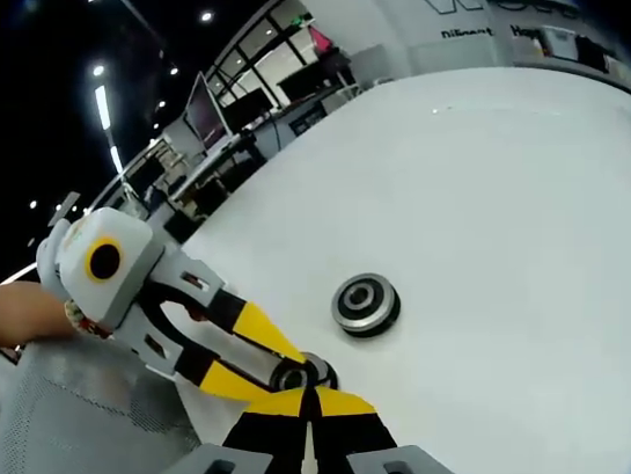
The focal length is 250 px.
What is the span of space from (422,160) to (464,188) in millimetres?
84

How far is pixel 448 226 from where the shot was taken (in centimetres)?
17.7

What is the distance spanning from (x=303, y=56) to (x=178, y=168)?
258.5cm

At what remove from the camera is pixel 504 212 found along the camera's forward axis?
0.155m

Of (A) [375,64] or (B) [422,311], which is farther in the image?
(A) [375,64]

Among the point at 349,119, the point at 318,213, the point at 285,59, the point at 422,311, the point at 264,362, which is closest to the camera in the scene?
the point at 422,311

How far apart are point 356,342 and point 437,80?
0.784m

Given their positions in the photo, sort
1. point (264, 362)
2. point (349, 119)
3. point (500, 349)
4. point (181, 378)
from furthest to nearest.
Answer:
point (349, 119)
point (181, 378)
point (264, 362)
point (500, 349)

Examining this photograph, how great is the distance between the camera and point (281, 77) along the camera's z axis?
10.307ft

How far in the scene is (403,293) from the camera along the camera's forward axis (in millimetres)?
156

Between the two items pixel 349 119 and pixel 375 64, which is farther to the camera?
pixel 375 64

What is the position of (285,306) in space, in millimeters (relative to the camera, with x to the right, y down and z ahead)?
(-26, 59, 203)

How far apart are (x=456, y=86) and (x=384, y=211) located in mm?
518

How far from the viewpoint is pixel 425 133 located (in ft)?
1.051

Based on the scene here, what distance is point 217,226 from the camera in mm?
473

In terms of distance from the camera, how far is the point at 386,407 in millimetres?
105

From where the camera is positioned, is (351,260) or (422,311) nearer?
(422,311)

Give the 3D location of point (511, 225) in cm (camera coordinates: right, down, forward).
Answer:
(14.9, -1.4, 14.4)

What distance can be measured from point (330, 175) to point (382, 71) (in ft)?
6.616

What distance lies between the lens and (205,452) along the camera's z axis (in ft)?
0.134

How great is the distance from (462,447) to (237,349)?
0.618ft

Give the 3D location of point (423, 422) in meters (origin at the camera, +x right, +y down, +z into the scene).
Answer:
(0.056, 0.091, 0.089)

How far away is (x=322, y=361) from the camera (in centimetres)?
12.9
